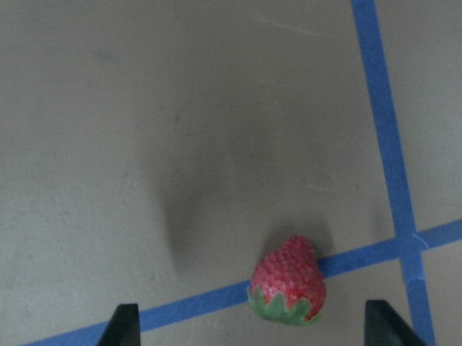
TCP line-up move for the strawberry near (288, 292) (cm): right by 1.4, up by 1.2
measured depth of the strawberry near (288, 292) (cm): 15.1
